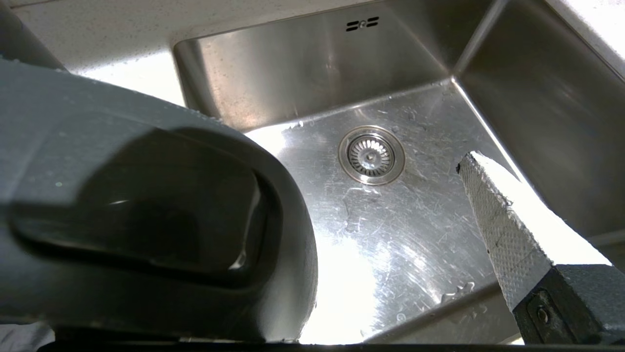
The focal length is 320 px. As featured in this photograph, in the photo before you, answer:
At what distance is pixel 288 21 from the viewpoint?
40.7cm

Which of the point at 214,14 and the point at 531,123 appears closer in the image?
the point at 214,14

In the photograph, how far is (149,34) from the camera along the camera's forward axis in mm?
342

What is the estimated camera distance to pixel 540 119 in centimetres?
48.9

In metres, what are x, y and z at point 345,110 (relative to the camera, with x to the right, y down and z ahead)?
(0.059, -0.133, 0.608)

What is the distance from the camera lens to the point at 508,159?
56.8cm

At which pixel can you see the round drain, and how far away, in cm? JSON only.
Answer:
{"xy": [371, 155], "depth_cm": 57.0}

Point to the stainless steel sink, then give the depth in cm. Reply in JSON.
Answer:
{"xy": [390, 59], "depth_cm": 53.9}

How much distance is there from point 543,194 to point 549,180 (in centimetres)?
3.3

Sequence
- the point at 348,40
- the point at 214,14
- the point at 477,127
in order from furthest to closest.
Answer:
1. the point at 477,127
2. the point at 348,40
3. the point at 214,14

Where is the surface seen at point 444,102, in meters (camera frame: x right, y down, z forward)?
(0.251, -0.151, 0.615)

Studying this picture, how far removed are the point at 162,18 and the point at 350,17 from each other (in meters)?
0.241

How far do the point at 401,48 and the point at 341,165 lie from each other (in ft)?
0.715

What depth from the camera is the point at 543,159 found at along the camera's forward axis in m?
0.508

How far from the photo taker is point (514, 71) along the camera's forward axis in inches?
19.96

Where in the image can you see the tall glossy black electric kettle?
[146,147]

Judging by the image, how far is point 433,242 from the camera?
51.5cm

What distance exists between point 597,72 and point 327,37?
354mm

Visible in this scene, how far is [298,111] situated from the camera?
0.578 metres

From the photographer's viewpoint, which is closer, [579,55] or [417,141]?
[579,55]
